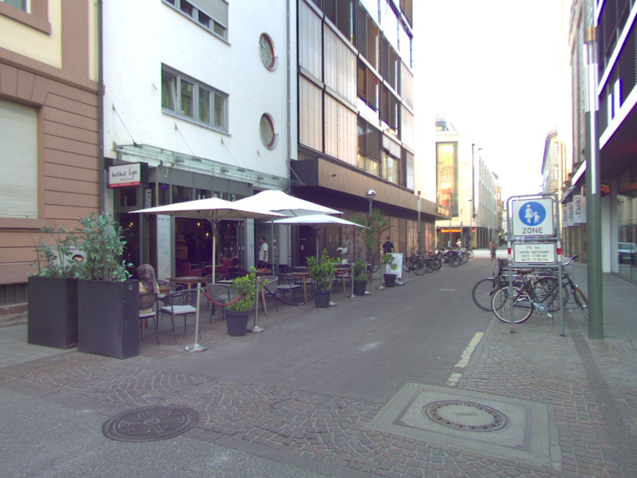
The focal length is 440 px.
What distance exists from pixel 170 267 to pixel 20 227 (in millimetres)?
4062

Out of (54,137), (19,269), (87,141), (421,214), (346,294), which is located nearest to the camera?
(19,269)

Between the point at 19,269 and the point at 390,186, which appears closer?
the point at 19,269

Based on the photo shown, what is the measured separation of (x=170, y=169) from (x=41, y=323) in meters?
4.90

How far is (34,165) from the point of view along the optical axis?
8209 millimetres

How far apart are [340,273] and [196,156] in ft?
16.9

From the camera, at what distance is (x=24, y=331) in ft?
25.8

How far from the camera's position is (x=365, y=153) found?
25.1 m

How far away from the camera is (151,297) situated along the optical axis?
20.6ft

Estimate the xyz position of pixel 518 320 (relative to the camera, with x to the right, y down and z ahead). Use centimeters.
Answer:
(361, 143, 825)

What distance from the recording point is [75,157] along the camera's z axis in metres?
8.75

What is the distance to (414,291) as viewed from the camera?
14.6m

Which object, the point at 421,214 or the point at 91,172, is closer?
the point at 91,172

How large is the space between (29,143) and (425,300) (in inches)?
393

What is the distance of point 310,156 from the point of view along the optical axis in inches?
761

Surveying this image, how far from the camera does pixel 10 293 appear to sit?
7724mm

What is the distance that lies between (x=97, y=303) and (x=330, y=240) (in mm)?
15447

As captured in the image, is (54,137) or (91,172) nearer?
(54,137)

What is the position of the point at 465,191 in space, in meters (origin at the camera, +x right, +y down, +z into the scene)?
(22.34, -7.06, 69.03)

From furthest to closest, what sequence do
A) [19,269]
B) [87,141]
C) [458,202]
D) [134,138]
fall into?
[458,202]
[134,138]
[87,141]
[19,269]

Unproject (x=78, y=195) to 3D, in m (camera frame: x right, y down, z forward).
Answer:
(-5.03, -0.88, 8.85)

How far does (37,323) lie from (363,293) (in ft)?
27.1

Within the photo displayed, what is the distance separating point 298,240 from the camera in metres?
17.5
